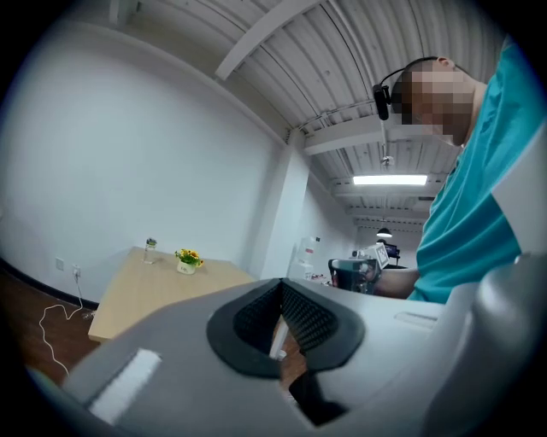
2 meters — is the point at 338,233 closer than that to the camera?
A. Yes B. No
B
how far is it the point at 251,125 to the point at 370,239
A. 5.58 meters B. 9.56 meters C. 16.37 meters D. 28.05 meters
A
checking depth order, the point at 324,189 or the point at 281,246 nearer the camera?
A. the point at 324,189 B. the point at 281,246
B
What distance is the point at 310,141 from the camera at?
A. 1.89 meters B. 3.51 meters
A
Which one is more in the foreground, the point at 222,123 or the point at 370,239?
A. the point at 222,123 B. the point at 370,239
A
Where along the depth axis is the point at 251,125, counting from the camera?
A. 1.49 meters B. 2.52 meters
A
